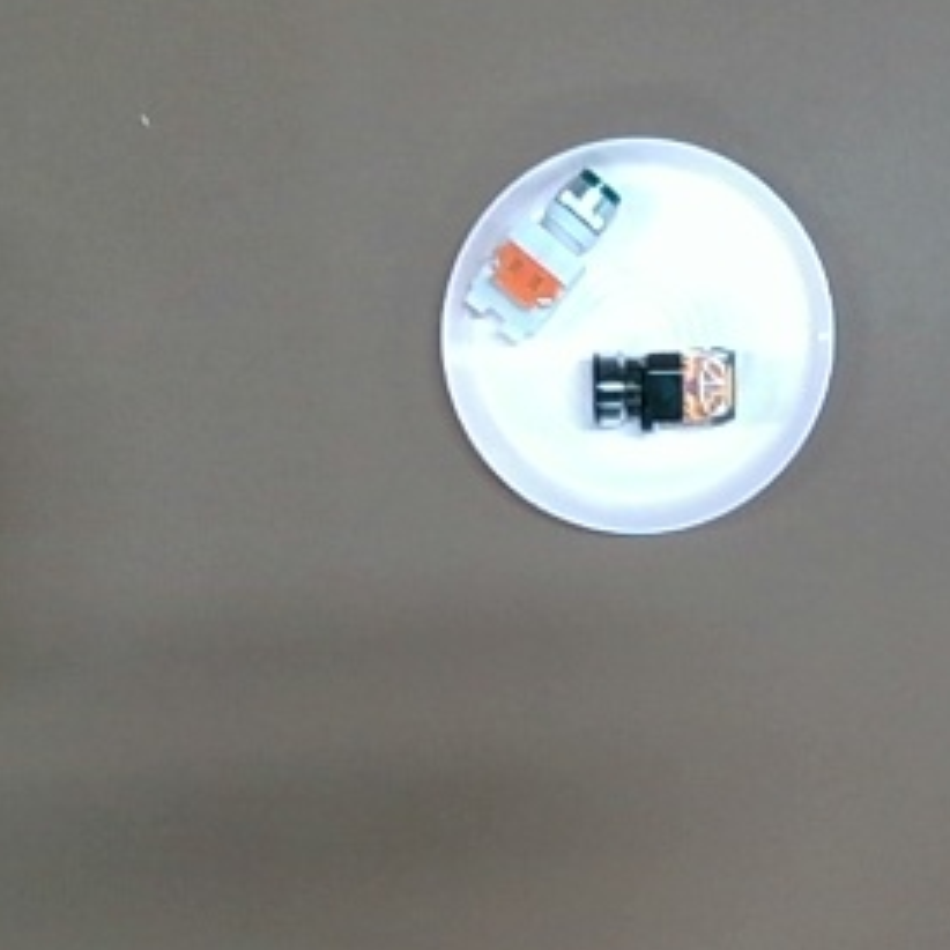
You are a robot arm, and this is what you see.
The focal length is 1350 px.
Query: Judging by the image, how wide do you think the white plate @ (643, 487) is (meters)? Roughly is fine. Answer in a sentence.
Result: I'd put it at 0.18 meters.
